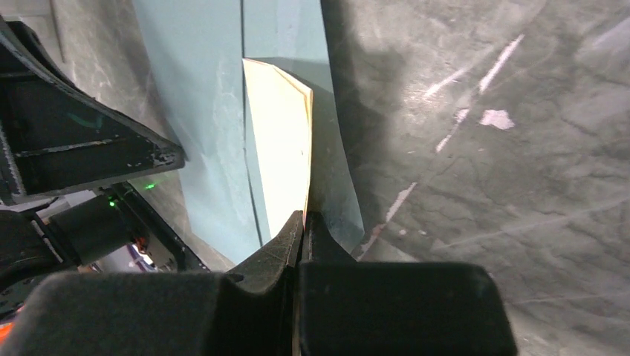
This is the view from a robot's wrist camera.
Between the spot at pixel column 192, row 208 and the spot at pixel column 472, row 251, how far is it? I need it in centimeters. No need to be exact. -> It's about 21 centimeters.
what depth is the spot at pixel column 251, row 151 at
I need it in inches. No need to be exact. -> Roughly 7 inches.
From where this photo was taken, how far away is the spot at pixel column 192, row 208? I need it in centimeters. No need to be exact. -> Roughly 26 centimeters from the viewpoint.
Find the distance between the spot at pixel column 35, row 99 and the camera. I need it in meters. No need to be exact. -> Roughly 0.17 meters from the viewpoint.
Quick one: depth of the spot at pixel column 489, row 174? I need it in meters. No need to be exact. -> About 0.11 meters.
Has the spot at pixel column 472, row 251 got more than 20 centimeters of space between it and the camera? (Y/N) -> N.
